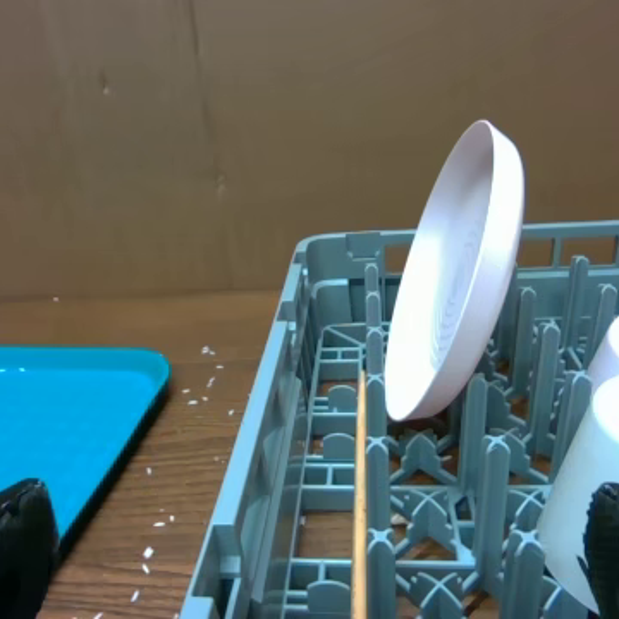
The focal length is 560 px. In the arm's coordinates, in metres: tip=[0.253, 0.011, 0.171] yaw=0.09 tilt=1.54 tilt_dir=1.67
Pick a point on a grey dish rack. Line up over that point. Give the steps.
Grey dish rack: pixel (463, 466)
Where the gripper would land: below the image
Gap right in the image ≈ 0.069 m
Gap up in the image ≈ 0.170 m
Image right, in the arm's axes = (cos(yaw), sin(yaw)) = (cos(0.09), sin(0.09)) = (0.996, 0.090)
Image up, in the arm's axes = (-sin(yaw), cos(yaw)) = (-0.090, 0.996)
Move = gap right · image right + gap up · image up = 0.069 · (0.996, 0.090) + 0.170 · (-0.090, 0.996) = (0.053, 0.176) m
New position = tip + move = (0.253, 0.011) + (0.053, 0.176) = (0.306, 0.187) m
Length of the move = √(0.053² + 0.176²) = 0.184 m
Lined up already (within 0.02 m)? 0.184 ≥ 0.02, so no
